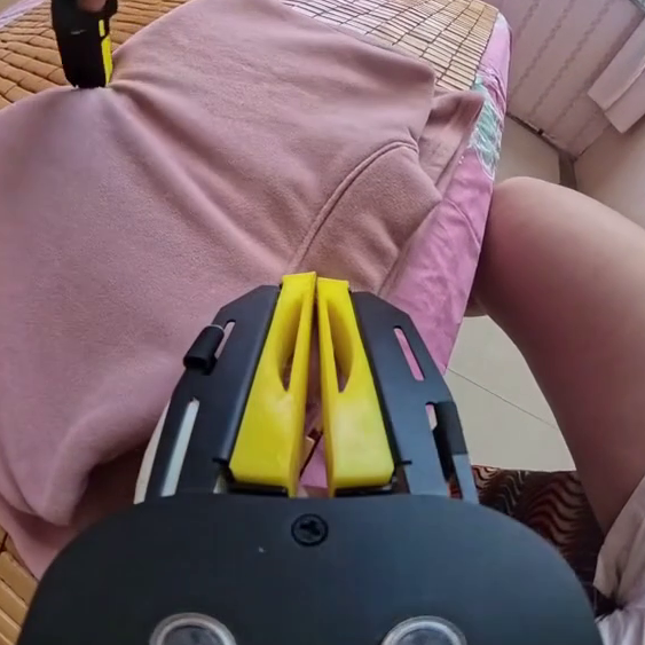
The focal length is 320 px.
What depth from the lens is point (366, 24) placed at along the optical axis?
341 mm

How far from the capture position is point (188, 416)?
0.07 meters

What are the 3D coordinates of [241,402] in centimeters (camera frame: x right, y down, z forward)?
(-2.0, 2.0, 7.7)

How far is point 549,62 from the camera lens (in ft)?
3.17

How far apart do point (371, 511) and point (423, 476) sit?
17 millimetres

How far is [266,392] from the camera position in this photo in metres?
0.08

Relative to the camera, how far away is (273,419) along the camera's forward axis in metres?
0.07

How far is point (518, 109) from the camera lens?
1.29 m

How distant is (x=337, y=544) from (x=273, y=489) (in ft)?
0.07

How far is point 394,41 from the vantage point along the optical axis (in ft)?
1.10

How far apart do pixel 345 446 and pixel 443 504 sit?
1.00 inches

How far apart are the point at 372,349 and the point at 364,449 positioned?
1.19 inches

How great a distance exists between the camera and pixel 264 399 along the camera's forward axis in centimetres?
7.9

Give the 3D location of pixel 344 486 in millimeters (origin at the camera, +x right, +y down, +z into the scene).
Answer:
(5, 36, 66)

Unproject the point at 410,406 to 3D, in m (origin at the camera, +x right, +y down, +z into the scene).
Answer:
(0.022, 0.021, 0.078)

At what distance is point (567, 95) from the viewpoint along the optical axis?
1057mm
